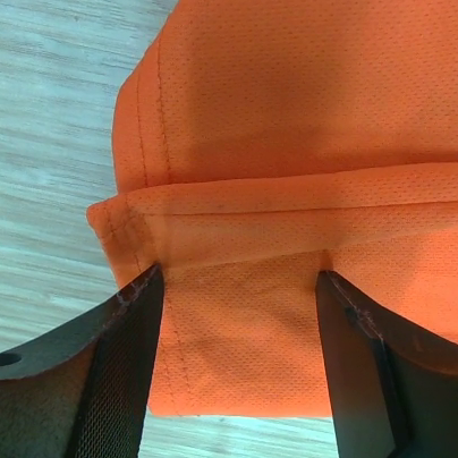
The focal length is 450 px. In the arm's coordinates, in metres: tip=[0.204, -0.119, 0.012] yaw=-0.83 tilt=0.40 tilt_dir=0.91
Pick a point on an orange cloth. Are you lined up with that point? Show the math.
Orange cloth: at (391, 119)
Going straight down, the gripper lands at: (243, 279)
Offset right in the image ≈ 0.043 m
Offset up in the image ≈ 0.054 m
Image right, in the arm's axes = (cos(yaw), sin(yaw)) = (cos(-0.83), sin(-0.83)) = (0.675, -0.738)
Image up, in the arm's axes = (-sin(yaw), cos(yaw)) = (0.738, 0.675)
Move = offset right × image right + offset up × image up = 0.043 × (0.675, -0.738) + 0.054 × (0.738, 0.675) = (0.069, 0.005) m
Goal = tip + move = (0.204, -0.119) + (0.069, 0.005) = (0.273, -0.114) m
Distance to move = √(0.069² + 0.005²) = 0.069 m
Lined up (within 0.02 m)? 0.069 ≥ 0.02, so no
